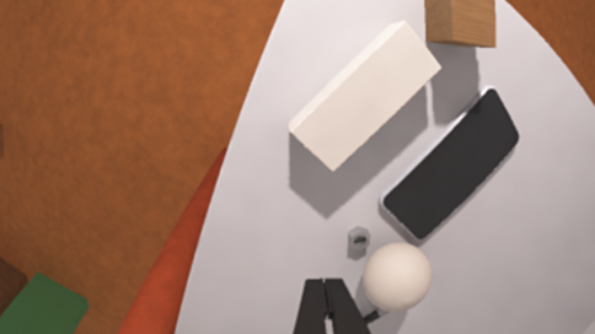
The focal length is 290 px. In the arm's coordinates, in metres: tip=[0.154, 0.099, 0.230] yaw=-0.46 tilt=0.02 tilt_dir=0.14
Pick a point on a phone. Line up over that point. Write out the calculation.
Phone: at (451, 165)
Spot straight below the gripper: (304, 169)
Offset right in the image: about 0.134 m
Offset up in the image: about 0.008 m
Image right, in the arm's axes = (cos(yaw), sin(yaw)) = (cos(-0.46), sin(-0.46)) = (0.896, -0.444)
Image up, in the arm's axes = (-sin(yaw), cos(yaw)) = (0.444, 0.896)
Move = offset right * image right + offset up * image up = 0.134 * (0.896, -0.444) + 0.008 * (0.444, 0.896) = (0.124, -0.052) m
Target = tip + move = (0.154, 0.099) + (0.124, -0.052) = (0.278, 0.047) m
Distance to move = sqrt(0.124^2 + (-0.052)^2) = 0.134 m
Lined up before the move (within 0.02 m)? 0.134 >= 0.02, so no
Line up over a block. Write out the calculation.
Block: at (364, 95)
Spot straight below the gripper: (304, 169)
Offset right in the image: about 0.038 m
Offset up in the image: about 0.067 m
Image right, in the arm's axes = (cos(yaw), sin(yaw)) = (cos(-0.46), sin(-0.46)) = (0.896, -0.444)
Image up, in the arm's axes = (-sin(yaw), cos(yaw)) = (0.444, 0.896)
Move = offset right * image right + offset up * image up = 0.038 * (0.896, -0.444) + 0.067 * (0.444, 0.896) = (0.064, 0.043) m
Target = tip + move = (0.154, 0.099) + (0.064, 0.043) = (0.218, 0.142) m
Distance to move = sqrt(0.064^2 + 0.043^2) = 0.077 m
Lined up before the move (within 0.02 m)? 0.077 >= 0.02, so no
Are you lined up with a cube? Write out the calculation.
Cube: at (460, 16)
Spot straight below the gripper: (304, 169)
Offset right in the image: about 0.105 m
Offset up in the image: about 0.130 m
Image right, in the arm's axes = (cos(yaw), sin(yaw)) = (cos(-0.46), sin(-0.46)) = (0.896, -0.444)
Image up, in the arm's axes = (-sin(yaw), cos(yaw)) = (0.444, 0.896)
Move = offset right * image right + offset up * image up = 0.105 * (0.896, -0.444) + 0.130 * (0.444, 0.896) = (0.152, 0.070) m
Target = tip + move = (0.154, 0.099) + (0.152, 0.070) = (0.306, 0.169) m
Distance to move = sqrt(0.152^2 + 0.070^2) = 0.167 m
Lined up (within 0.02 m)? 0.167 >= 0.02, so no
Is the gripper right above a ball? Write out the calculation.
Ball: at (397, 276)
Spot straight below the gripper: (304, 169)
Offset right in the image: about 0.078 m
Offset up in the image: about -0.073 m
Image right, in the arm's axes = (cos(yaw), sin(yaw)) = (cos(-0.46), sin(-0.46)) = (0.896, -0.444)
Image up, in the arm's axes = (-sin(yaw), cos(yaw)) = (0.444, 0.896)
Move = offset right * image right + offset up * image up = 0.078 * (0.896, -0.444) + (-0.073) * (0.444, 0.896) = (0.037, -0.100) m
Target = tip + move = (0.154, 0.099) + (0.037, -0.100) = (0.191, -0.001) m
Distance to move = sqrt(0.037^2 + (-0.100)^2) = 0.107 m
Lined up (within 0.02 m)? 0.107 >= 0.02, so no
